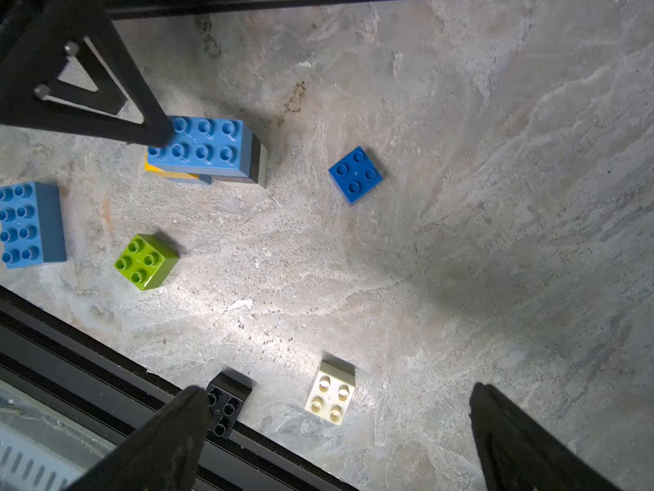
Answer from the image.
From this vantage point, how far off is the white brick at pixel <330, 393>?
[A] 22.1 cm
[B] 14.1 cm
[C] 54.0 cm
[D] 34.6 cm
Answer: [A] 22.1 cm
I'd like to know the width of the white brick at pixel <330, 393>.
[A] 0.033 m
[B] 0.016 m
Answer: [A] 0.033 m
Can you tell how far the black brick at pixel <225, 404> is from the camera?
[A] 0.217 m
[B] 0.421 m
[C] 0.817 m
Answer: [A] 0.217 m
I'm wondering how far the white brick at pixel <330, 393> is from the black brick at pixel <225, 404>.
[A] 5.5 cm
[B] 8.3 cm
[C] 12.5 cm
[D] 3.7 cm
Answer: [B] 8.3 cm
